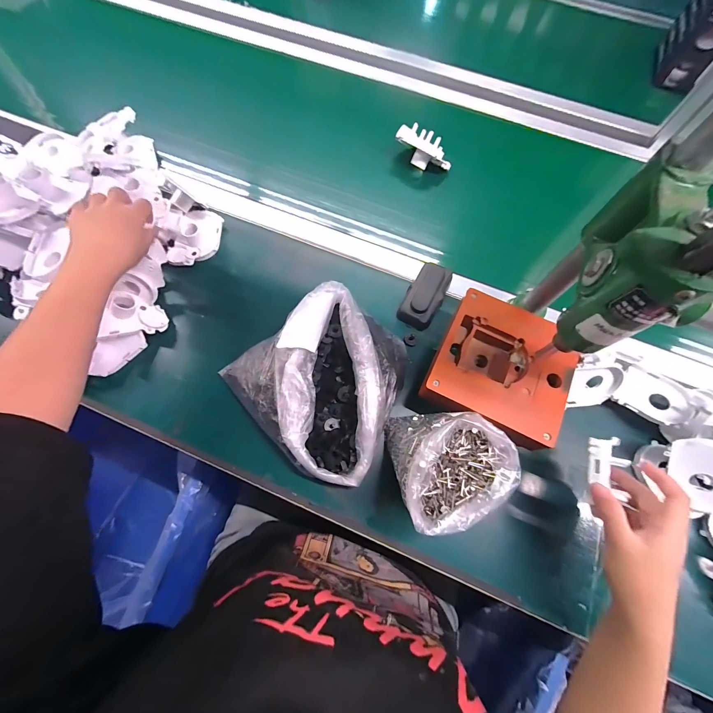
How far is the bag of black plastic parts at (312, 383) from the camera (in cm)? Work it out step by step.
Endpoints: (249, 348), (365, 475)
Physical size ≈ 21.5 cm
Size in the image = √((365 - 249)² + (475 - 348)²) = 172 px
Focal length ≈ 320 px
Distance = focal length · physical size / size in the image = 320 · 21.5 / 172 = 40.0 cm
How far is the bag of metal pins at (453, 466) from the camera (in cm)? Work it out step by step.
Endpoints: (394, 471), (521, 471)
Physical size ≈ 13.7 cm
Size in the image = 521 - 394 = 127 px
Distance = focal length · physical size / size in the image = 320 · 13.7 / 127 = 34.5 cm
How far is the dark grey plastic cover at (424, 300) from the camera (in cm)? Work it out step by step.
Endpoints: (441, 265), (410, 326)
Physical size ≈ 10.1 cm
Size in the image = √((441 - 410)² + (326 - 265)²) = 68 px
Distance = focal length · physical size / size in the image = 320 · 10.1 / 68 = 47.5 cm
